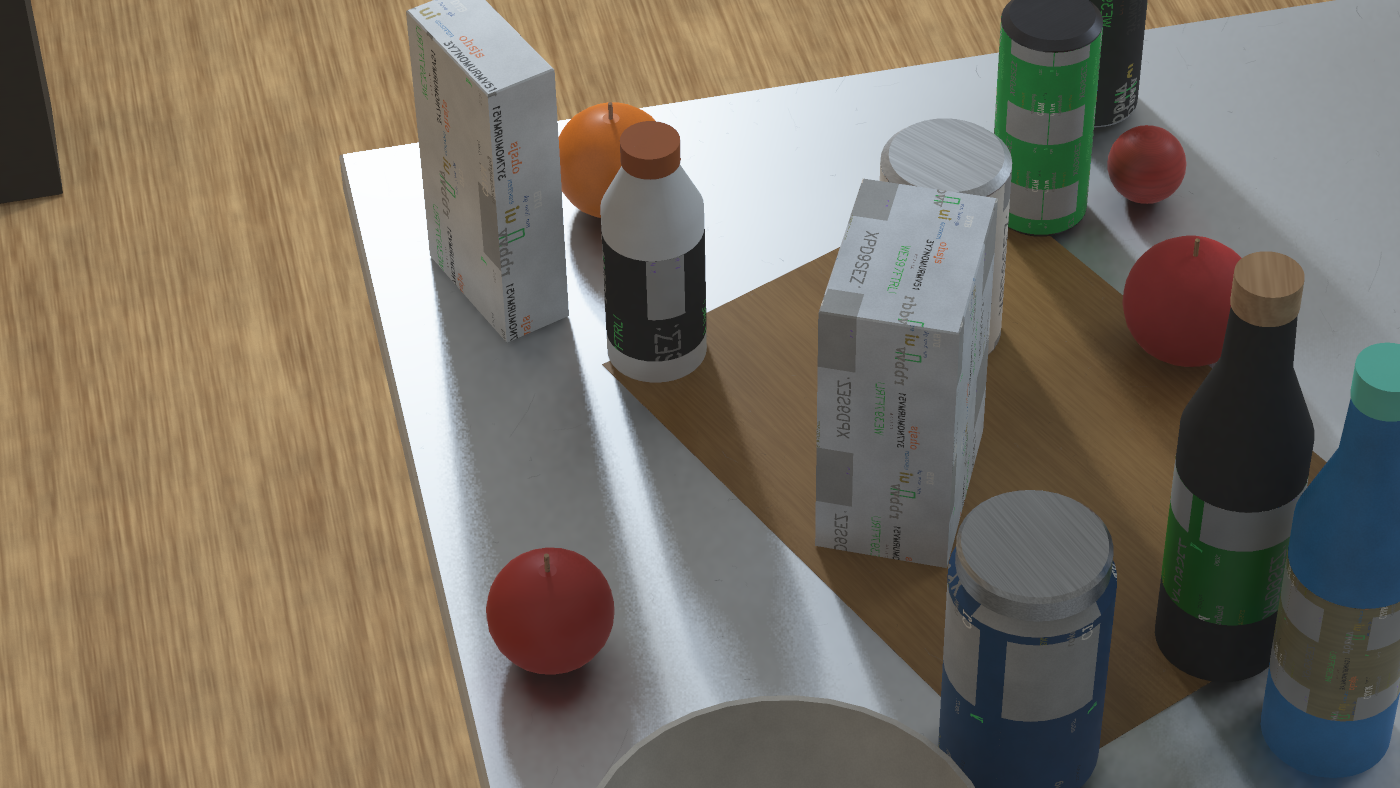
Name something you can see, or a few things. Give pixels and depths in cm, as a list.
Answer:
- bottle (654, 259): 161.4 cm

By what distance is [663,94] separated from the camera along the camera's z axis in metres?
3.078

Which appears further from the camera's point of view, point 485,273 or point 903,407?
point 485,273

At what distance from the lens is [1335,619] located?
4.613 feet

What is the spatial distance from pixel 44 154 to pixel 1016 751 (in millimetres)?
1726

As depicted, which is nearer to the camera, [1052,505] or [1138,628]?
[1052,505]

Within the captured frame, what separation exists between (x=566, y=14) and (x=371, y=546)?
732 millimetres

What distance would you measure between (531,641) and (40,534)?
1.265m

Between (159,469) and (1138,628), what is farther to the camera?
(159,469)

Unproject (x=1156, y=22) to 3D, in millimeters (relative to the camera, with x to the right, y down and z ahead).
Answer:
(446, -363, 3148)

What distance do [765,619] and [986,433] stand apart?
17.0cm

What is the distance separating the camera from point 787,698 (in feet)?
4.744

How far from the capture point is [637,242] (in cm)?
160.8

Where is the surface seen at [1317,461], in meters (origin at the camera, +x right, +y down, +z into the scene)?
(0.311, 0.034, 1.624)

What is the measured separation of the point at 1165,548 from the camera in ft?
4.921

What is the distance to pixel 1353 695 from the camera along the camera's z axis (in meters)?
1.437

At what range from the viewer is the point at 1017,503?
1.410m

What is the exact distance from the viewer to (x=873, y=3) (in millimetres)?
3177
